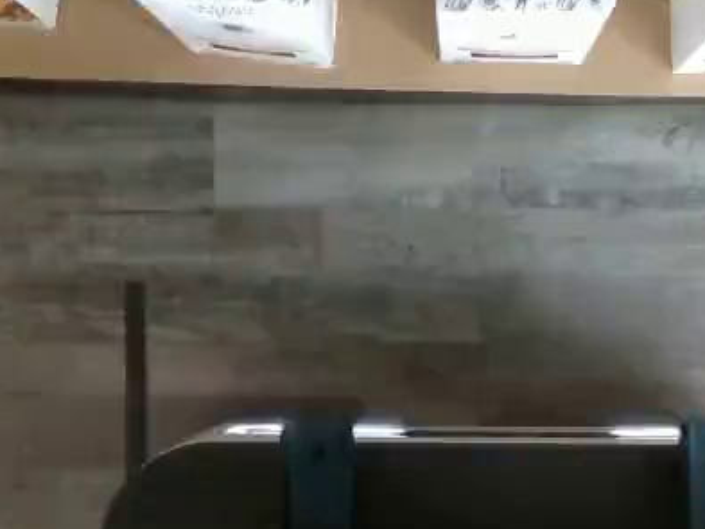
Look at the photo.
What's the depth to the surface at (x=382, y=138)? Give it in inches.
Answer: 39.0 inches
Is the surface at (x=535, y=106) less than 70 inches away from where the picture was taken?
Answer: yes
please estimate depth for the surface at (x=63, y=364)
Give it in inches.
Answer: 39.9 inches
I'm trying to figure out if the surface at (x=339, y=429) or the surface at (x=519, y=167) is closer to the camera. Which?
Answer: the surface at (x=339, y=429)
